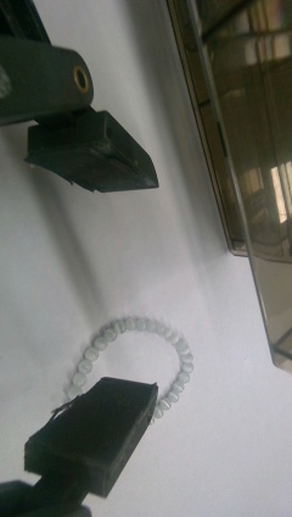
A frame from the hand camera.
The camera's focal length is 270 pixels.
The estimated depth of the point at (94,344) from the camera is 12 cm.
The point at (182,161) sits 13 cm from the camera.
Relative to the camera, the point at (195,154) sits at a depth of 14 cm.
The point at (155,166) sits 12 cm from the camera.
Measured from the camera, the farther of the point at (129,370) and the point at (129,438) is the point at (129,370).
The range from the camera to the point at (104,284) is 12 cm.
